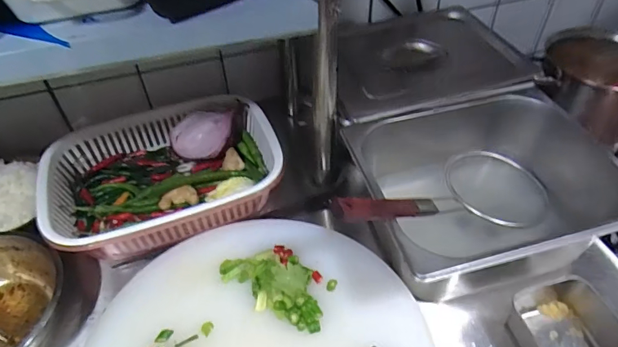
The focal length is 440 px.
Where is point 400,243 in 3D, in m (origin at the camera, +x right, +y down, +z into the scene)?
(0.101, 0.077, 0.485)

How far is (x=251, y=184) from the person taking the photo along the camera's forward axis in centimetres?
64.5

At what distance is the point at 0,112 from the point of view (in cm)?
63.8

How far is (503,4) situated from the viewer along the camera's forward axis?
2.757 feet

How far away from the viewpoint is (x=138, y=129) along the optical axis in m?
0.721

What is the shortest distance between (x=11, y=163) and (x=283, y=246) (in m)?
0.444

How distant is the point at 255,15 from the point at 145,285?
374mm

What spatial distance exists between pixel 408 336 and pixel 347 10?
55.8 centimetres

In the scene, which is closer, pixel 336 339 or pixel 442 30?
pixel 336 339

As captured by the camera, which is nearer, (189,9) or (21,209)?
(189,9)

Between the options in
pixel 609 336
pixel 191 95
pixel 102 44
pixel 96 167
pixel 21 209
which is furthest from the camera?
pixel 191 95

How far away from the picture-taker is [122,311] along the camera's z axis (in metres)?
0.554

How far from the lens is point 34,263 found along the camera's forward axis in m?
0.621

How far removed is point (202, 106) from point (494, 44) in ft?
1.588

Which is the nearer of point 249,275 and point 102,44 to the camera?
point 102,44

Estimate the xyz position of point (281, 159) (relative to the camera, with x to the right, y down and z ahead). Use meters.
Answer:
(-0.041, -0.021, 0.650)

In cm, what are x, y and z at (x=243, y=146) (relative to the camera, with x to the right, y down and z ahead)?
(-10.9, -4.5, 73.4)

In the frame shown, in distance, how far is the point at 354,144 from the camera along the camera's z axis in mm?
595

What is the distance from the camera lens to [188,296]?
57.1 centimetres

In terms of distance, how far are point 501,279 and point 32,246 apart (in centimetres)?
64.9

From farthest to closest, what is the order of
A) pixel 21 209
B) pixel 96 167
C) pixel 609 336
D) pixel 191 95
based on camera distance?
pixel 191 95
pixel 96 167
pixel 21 209
pixel 609 336

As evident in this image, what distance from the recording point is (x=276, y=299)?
0.548m

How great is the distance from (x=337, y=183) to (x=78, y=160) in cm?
41.1
